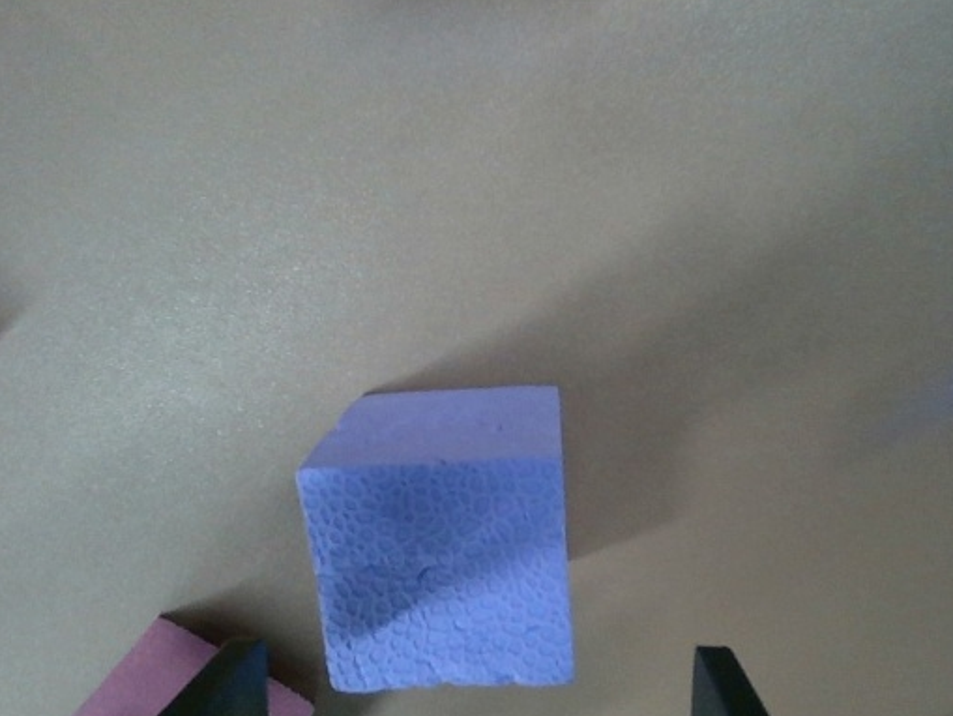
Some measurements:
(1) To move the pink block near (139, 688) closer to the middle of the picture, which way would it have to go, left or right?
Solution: Right.
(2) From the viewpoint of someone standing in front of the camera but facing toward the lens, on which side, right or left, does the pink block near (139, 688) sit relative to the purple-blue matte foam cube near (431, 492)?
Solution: Right.
